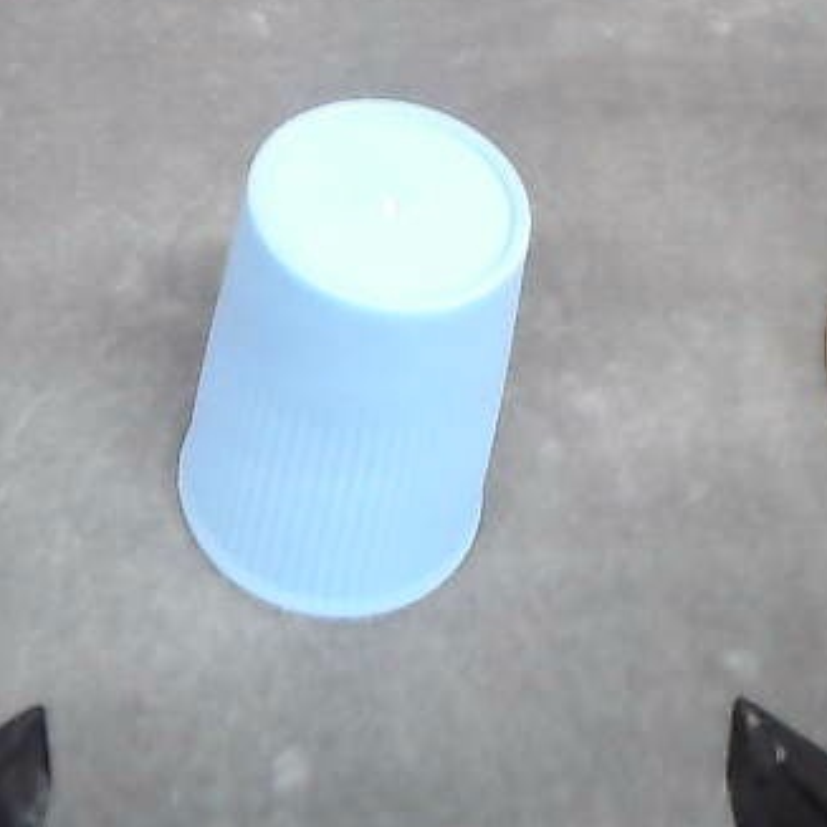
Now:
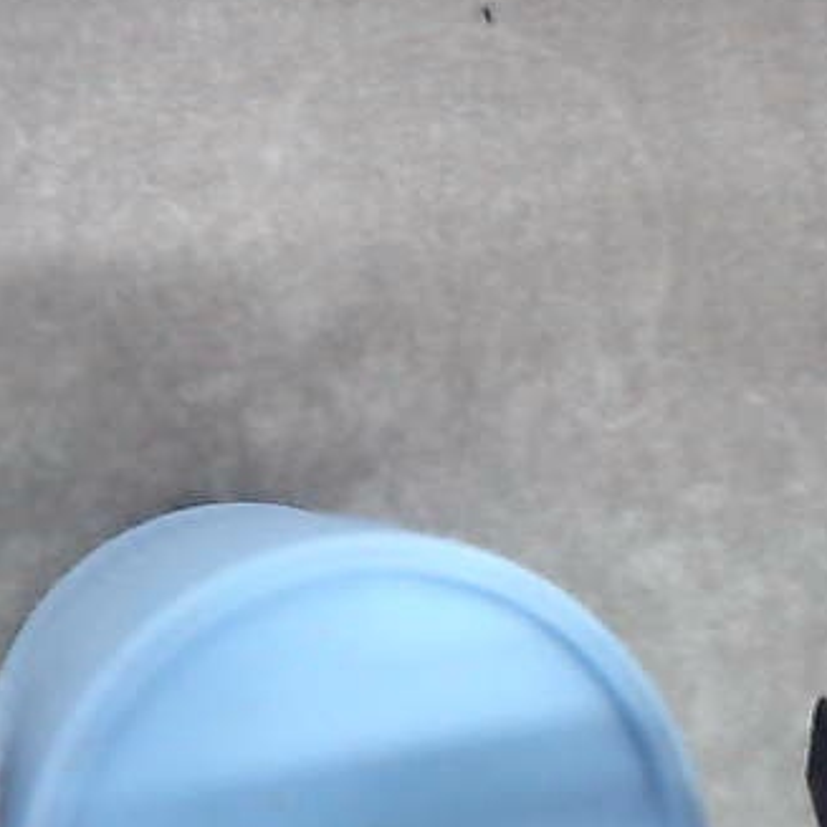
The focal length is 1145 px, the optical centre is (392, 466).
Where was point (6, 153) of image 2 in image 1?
[200, 192]
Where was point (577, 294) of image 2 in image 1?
[529, 267]
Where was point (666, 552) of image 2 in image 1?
[594, 397]
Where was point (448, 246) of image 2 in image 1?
hidden
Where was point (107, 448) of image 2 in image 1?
hidden
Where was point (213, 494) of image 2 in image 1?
hidden
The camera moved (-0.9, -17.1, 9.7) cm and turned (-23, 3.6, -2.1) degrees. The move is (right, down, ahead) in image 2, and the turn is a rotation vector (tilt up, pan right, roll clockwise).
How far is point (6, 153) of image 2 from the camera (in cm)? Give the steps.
Same point in image 1: (200, 192)
Lens distortion: small
With the camera's turn undone = (200, 192) rotated by (23, -3.6, 2.1) degrees = (97, -400)
Parallax in y = -400 - 153 = -553 px
Pixels from centre = -400 - 466 = -866 px
Depth = (focal length * move down - pixels from centre * move ahead) / parallax = (1145 * (-17.1) - (-866) * 9.7) / (-553) = (-19579.5 - (-8400.2)) / (-553) = -11179.3 / (-553) = 20.2 cm
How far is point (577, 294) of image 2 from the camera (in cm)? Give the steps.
Same point in image 1: (529, 267)
Lens distortion: small
With the camera's turn undone = (529, 267) rotated by (23, -3.6, 2.1) degrees = (490, -265)
Parallax in y = -265 - 294 = -559 px
Pixels from centre = -265 - 466 = -731 px
Depth = (focal length * move down - pixels from centre * move ahead) / parallax = (1145 * (-17.1) - (-731) * 9.7) / (-559) = (-19579.5 - (-7090.7)) / (-559) = -12488.8 / (-559) = 22.3 cm
